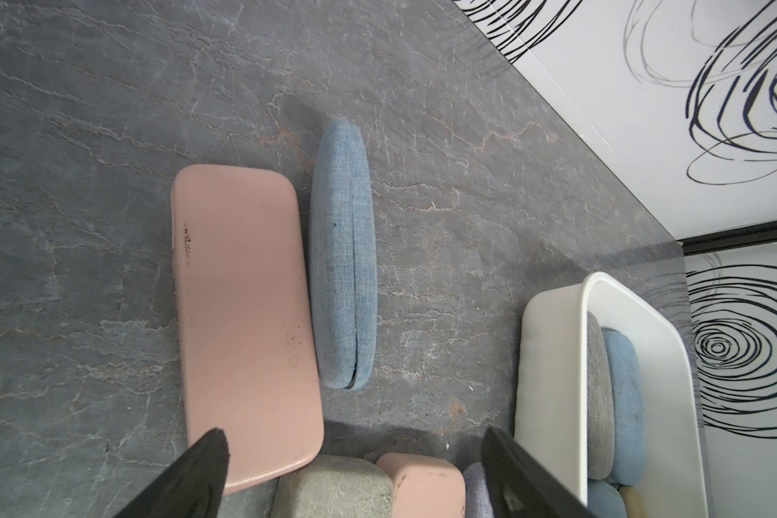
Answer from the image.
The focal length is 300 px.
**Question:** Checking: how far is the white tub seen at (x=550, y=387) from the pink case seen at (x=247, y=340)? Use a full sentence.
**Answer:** Measured in 3D, the distance from the white tub seen at (x=550, y=387) to the pink case seen at (x=247, y=340) is 257 mm.

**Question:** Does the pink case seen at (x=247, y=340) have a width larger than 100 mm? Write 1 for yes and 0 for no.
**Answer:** 0

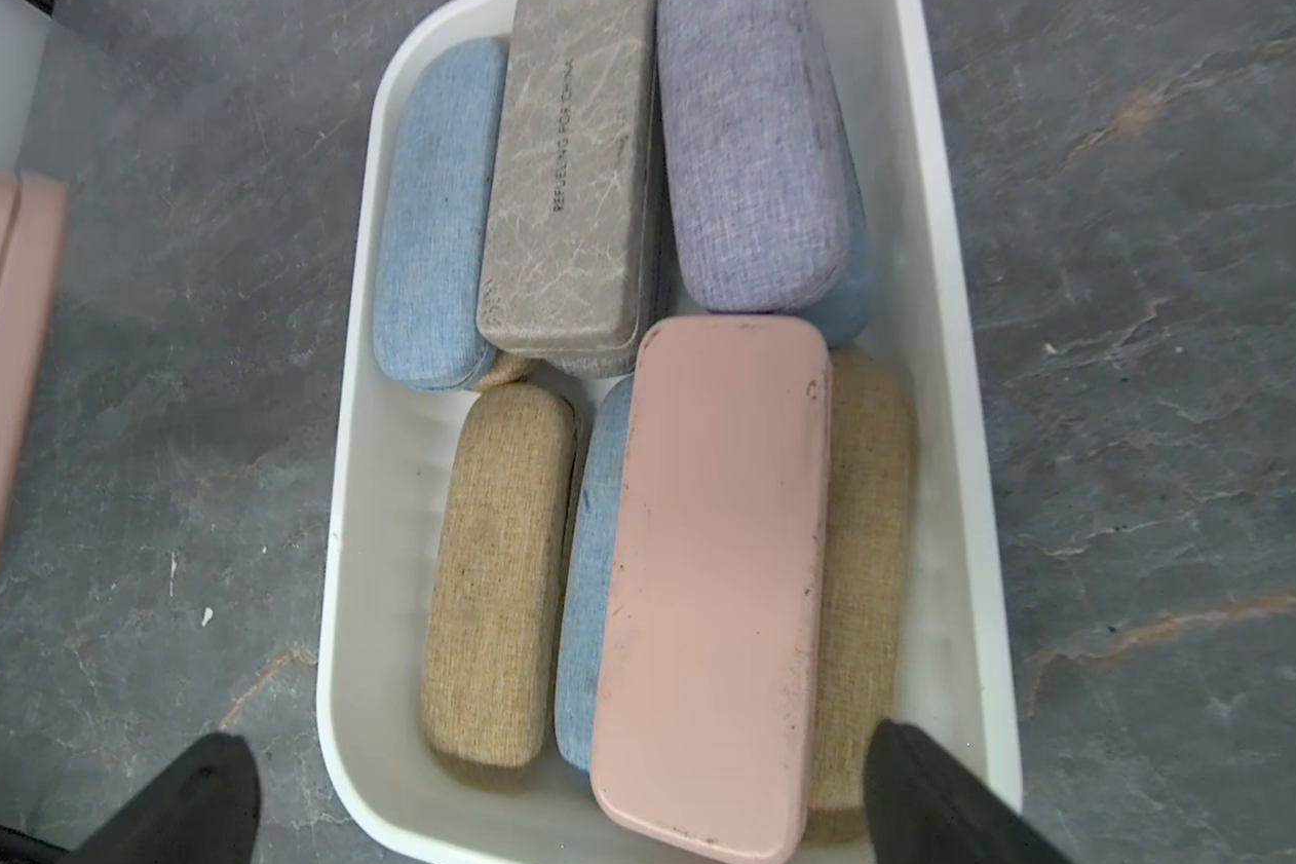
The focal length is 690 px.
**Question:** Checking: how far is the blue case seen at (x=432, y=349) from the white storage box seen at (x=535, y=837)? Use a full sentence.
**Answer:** Measured in 3D, the distance from the blue case seen at (x=432, y=349) to the white storage box seen at (x=535, y=837) is 180 mm.

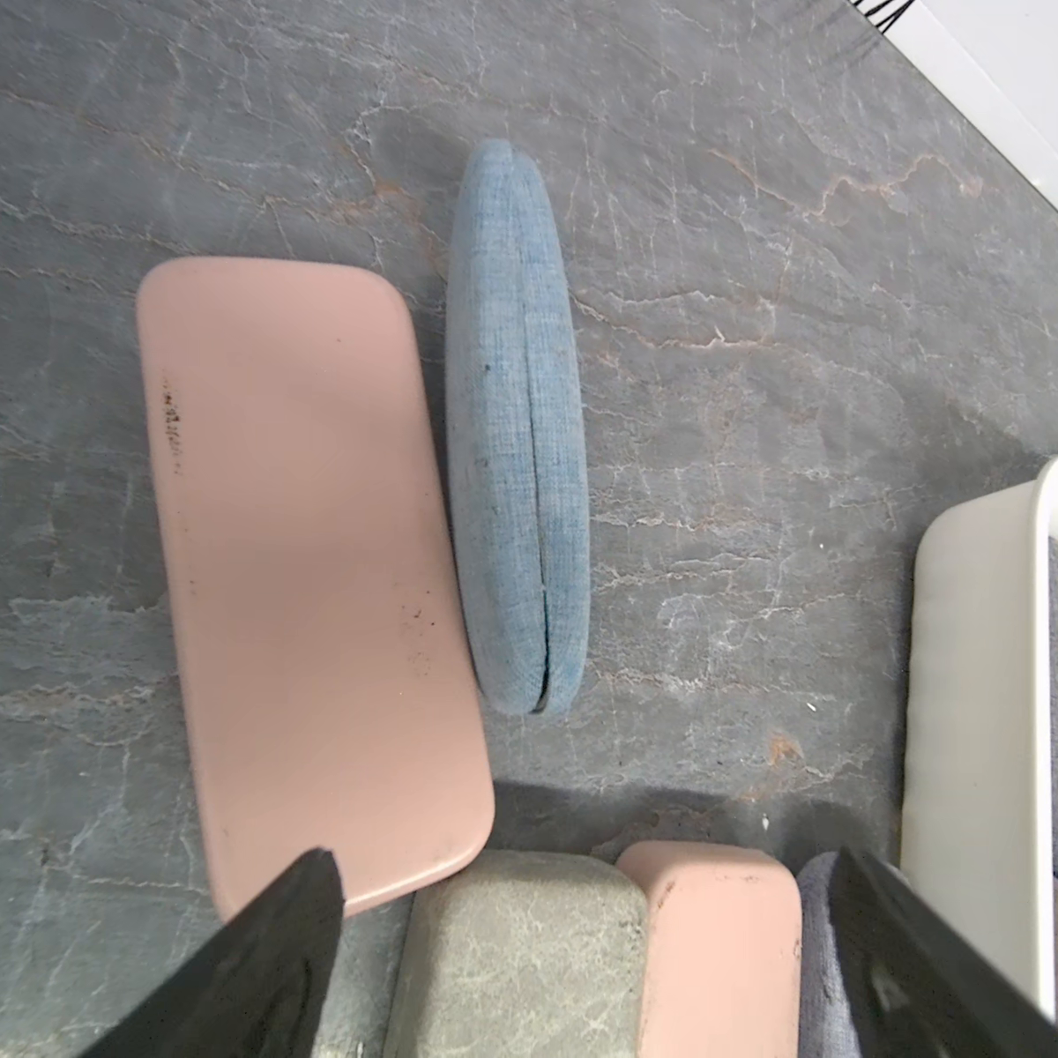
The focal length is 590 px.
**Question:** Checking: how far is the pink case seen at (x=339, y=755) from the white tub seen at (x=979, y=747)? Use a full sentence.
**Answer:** Measured in 3D, the distance from the pink case seen at (x=339, y=755) to the white tub seen at (x=979, y=747) is 243 mm.

